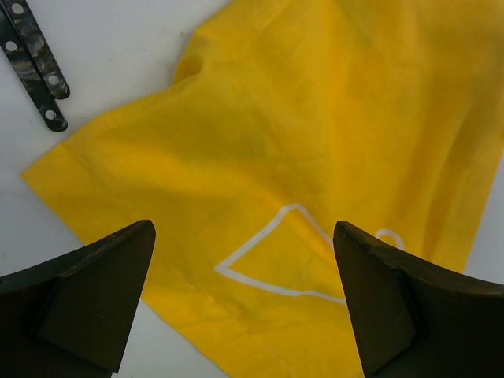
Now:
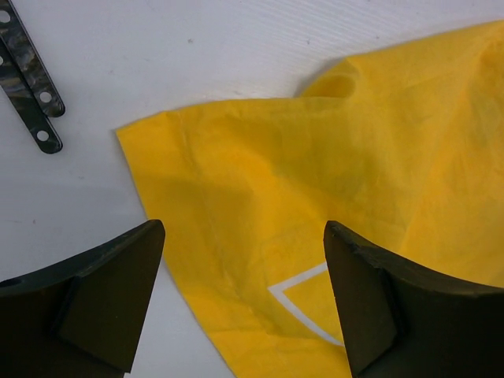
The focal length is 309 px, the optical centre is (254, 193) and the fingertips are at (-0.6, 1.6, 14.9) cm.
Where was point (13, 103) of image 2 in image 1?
[24, 85]
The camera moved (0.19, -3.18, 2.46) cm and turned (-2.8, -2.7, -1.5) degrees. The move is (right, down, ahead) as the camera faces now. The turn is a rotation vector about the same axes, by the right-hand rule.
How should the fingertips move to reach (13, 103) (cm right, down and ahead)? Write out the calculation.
Same point in image 1: (24, 85)
Lens distortion: small
Without the rotation = (24, 85) rotated by (2.8, 2.7, 1.5) degrees = (45, 66)
Disparity in y = 66 - 103 = -37 px
Pixels from centre = 66 - 193 = -127 px
Depth = (focal length · move down - pixels from centre · move ahead) / disparity = (309 · (-3.18) - (-127) · 2.46) / (-37) = (-982.62 - (-312.42)) / (-37) = -670.2 / (-37) = 18.1 cm
Right of the camera ≈ -14.3 cm
Down from the camera ≈ -5.3 cm
From the fingertips = (right, down, depth) - fingertips = (-14.3, -5.3, 18.1) - (-0.6, 1.6, 14.9) = (-13.7, -6.9, 3.2) cm
Would closing now pinch that exact spot? no
